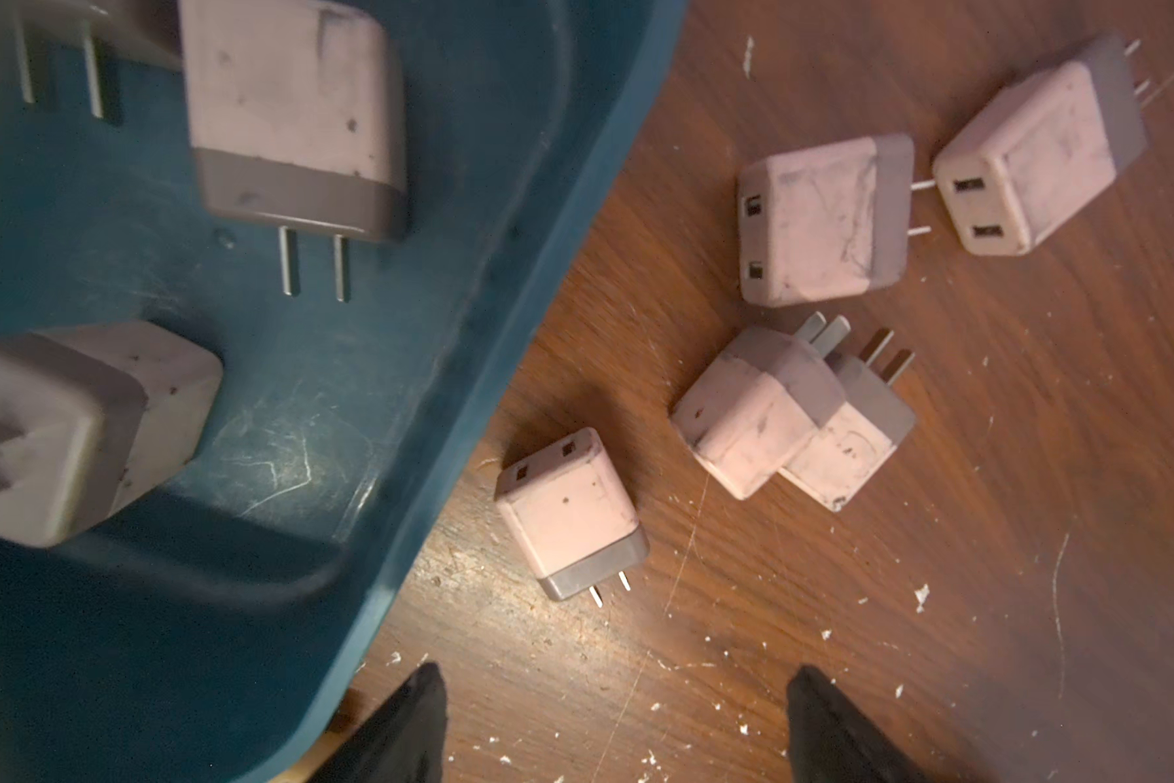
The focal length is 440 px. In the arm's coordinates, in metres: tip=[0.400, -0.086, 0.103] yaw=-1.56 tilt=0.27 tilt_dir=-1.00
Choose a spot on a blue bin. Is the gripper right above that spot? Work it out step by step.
Blue bin: pixel (186, 610)
Where the gripper would land: (571, 512)
Gap right in the image: about -0.130 m
Gap up in the image: about -0.031 m
Image right, in the arm's axes = (cos(yaw), sin(yaw)) = (cos(-1.56), sin(-1.56)) = (0.011, -1.000)
Image up, in the arm's axes = (-sin(yaw), cos(yaw)) = (1.000, 0.011)
Move = gap right * image right + gap up * image up = -0.130 * (0.011, -1.000) + (-0.031) * (1.000, 0.011) = (-0.032, 0.130) m
New position = tip + move = (0.400, -0.086) + (-0.032, 0.130) = (0.368, 0.044) m
Distance to move = sqrt((-0.032)^2 + 0.130^2) = 0.134 m
Lined up (within 0.02 m)? 0.134 >= 0.02, so no
